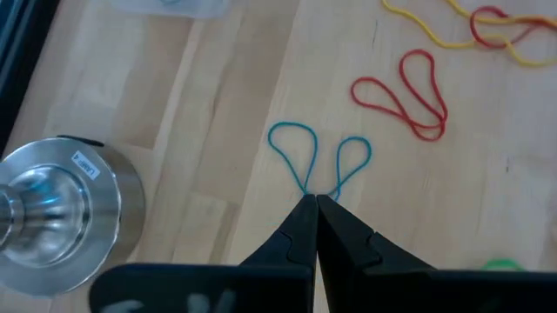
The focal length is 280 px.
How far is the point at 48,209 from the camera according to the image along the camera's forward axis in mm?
201

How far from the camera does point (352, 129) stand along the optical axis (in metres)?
0.24

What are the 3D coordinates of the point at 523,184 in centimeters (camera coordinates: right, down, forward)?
(19.1, 2.0, 21.9)

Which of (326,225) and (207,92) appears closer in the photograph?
(326,225)

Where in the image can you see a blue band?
(314, 156)

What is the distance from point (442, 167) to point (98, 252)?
277 mm

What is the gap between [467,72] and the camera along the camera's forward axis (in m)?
0.24

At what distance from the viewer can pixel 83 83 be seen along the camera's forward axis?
0.884 ft

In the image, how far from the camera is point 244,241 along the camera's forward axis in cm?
23.4

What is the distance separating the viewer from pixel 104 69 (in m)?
0.27

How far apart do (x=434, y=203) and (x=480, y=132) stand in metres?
0.07

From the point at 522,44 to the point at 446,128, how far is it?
0.10 meters

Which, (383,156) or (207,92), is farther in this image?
(207,92)

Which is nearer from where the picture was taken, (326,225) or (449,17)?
(326,225)

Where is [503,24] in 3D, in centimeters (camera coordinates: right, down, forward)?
(19.0, -11.6, 23.8)

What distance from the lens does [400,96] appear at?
0.783 ft

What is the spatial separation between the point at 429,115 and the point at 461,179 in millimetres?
58

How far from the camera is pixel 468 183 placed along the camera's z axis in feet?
0.73
